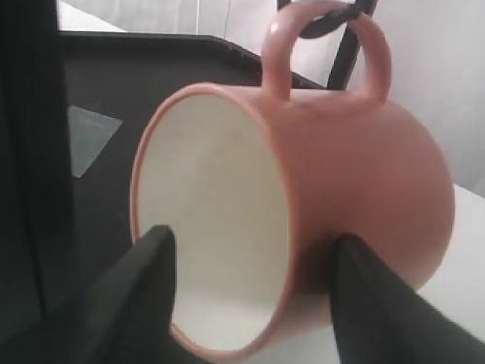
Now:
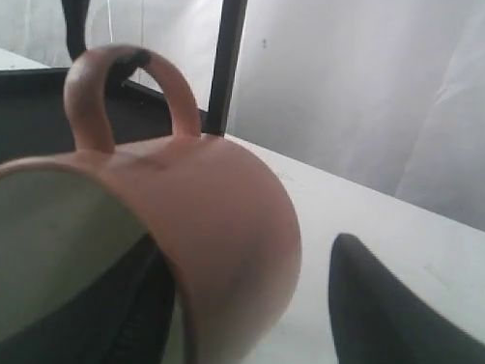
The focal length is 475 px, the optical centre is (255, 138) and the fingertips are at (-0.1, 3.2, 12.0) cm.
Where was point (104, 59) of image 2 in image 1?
[308, 11]
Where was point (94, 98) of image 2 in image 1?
[287, 48]
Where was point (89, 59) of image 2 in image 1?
[293, 10]
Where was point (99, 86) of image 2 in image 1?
[293, 38]
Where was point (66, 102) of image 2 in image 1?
[262, 48]
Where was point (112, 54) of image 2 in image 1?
[319, 7]
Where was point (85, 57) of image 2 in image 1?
[289, 8]
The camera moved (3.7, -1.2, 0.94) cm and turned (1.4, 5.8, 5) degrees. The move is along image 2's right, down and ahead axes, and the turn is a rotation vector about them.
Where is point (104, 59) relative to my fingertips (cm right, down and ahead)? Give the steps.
Match in image 1: (308, 11)
Lens distortion: small
Without the rotation = (308, 11) rotated by (-1.4, -5.8, -5) degrees = (249, 22)
Shift in x = 249 - 104 = 145 px
Pixels from centre = 249 - 255 = -6 px
Depth = (focal length * move right - pixels from centre * move ahead) / shift = (475 * 3.7 - (-6) * 0.94) / 145 = (1757.5 - (-5.64)) / 145 = 1763.14 / 145 = 12.2 cm
Right of the camera = (x - centre x) * depth / focal length = (104 - 255) * 12.2 / 475 = -3.9 cm
Down from the camera = (y - centre y) * depth / focal length = (59 - 138) * 12.2 / 475 = -2.0 cm
From the fingertips = (right, down, depth) - fingertips = (-3.9, -2.0, 12.2) - (-0.1, 3.2, 12.0) = (-3.8, -5.2, 0.2) cm
Would closing now pinch that exact spot? no
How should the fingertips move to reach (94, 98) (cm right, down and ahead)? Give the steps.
Match in image 1: (287, 48)
Lens distortion: small
Without the rotation = (287, 48) rotated by (-1.4, -5.8, -5) degrees = (231, 60)
Shift in x = 231 - 94 = 137 px
Pixels from centre = 231 - 255 = -24 px
Depth = (focal length * move right - pixels from centre * move ahead) / shift = (475 * 3.7 - (-24) * 0.94) / 137 = (1757.5 - (-22.56)) / 137 = 1780.06 / 137 = 13.0 cm
Right of the camera = (x - centre x) * depth / focal length = (94 - 255) * 13.0 / 475 = -4.4 cm
Down from the camera = (y - centre y) * depth / focal length = (98 - 138) * 13.0 / 475 = -1.1 cm
From the fingertips = (right, down, depth) - fingertips = (-4.4, -1.1, 13.0) - (-0.1, 3.2, 12.0) = (-4.3, -4.3, 1.0) cm
Would closing now pinch that exact spot? no
